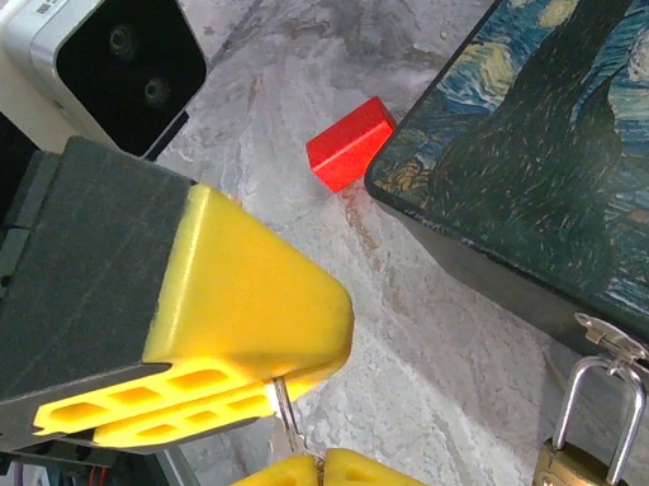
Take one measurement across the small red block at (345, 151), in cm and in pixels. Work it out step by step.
True size: about 6.3 cm
Edges: (314, 173), (394, 118)
Size in the image = sqrt((394 - 314)^2 + (173 - 118)^2) = 97 px
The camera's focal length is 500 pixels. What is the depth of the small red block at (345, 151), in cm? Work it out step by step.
Distance = focal length * true size / size in the image = 500 * 6.3 / 97 = 32.5 cm
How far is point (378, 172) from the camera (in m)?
0.216
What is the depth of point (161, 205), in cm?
8.3
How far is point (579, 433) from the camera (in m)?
0.206
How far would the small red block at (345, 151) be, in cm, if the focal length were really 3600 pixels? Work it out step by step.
Distance = focal length * true size / size in the image = 3600 * 6.3 / 97 = 233.8 cm
